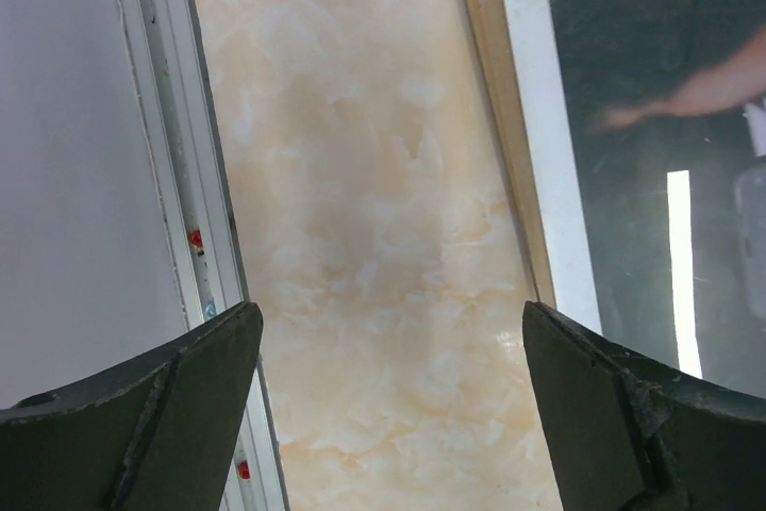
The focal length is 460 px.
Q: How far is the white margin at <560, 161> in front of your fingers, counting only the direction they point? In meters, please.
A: Approximately 0.066 m
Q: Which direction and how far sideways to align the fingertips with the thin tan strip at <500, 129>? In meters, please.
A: Right 0.044 m
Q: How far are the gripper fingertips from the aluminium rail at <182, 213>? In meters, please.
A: Approximately 0.157 m
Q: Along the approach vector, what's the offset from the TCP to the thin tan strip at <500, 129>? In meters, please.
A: Approximately 0.078 m
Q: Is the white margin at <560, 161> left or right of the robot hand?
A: Right
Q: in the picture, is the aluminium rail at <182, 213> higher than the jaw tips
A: Yes
